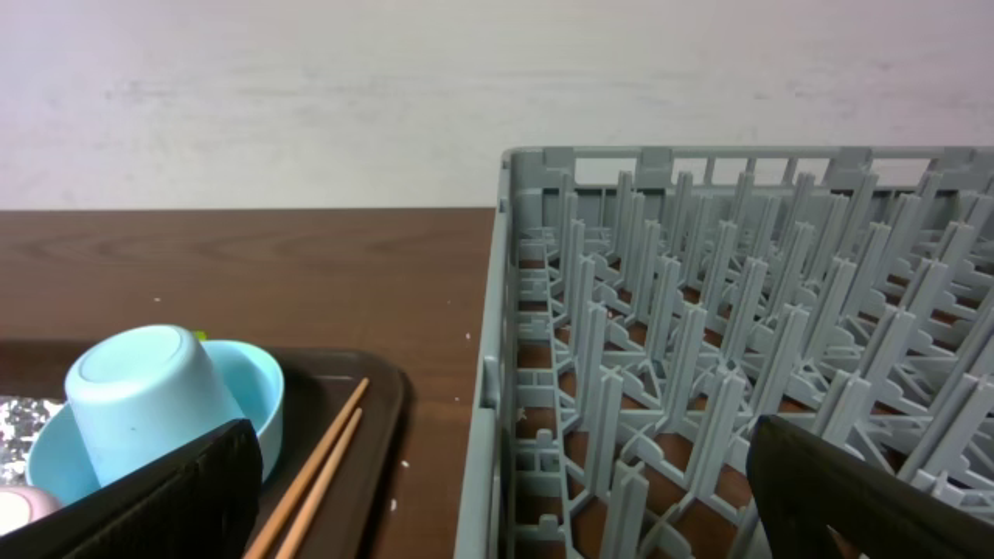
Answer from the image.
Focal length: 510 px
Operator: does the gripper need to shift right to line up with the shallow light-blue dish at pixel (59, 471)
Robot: no
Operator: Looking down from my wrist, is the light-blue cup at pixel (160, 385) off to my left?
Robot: yes
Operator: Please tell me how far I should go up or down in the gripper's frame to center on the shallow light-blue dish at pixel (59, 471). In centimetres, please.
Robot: Shift 12.1 cm down.
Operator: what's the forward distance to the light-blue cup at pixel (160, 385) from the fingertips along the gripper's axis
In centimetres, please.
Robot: Around 11.8 cm to go.
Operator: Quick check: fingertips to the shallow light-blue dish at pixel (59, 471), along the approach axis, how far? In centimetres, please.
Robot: About 11.4 cm.
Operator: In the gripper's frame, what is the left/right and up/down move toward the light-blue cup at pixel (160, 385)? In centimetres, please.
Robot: Move 15.5 cm left and 7.2 cm down.
